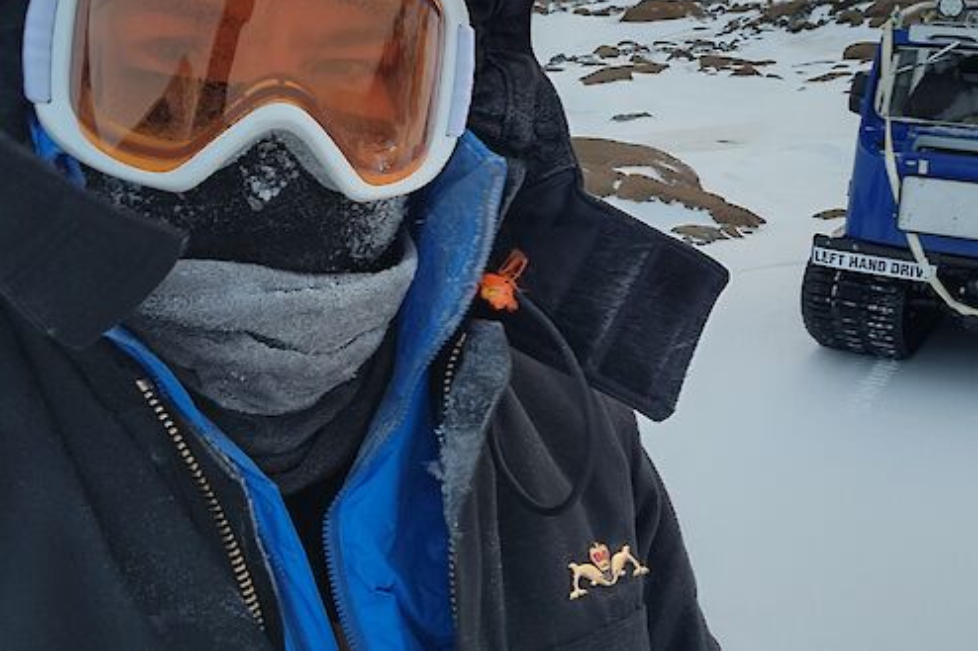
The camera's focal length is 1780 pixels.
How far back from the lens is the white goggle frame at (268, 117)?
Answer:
76 cm
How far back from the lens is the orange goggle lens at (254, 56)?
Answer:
77 cm
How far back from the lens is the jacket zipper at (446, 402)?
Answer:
78 cm
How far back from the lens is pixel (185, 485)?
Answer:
70 cm
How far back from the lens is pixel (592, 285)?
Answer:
88 cm
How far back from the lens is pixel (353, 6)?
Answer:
79 cm
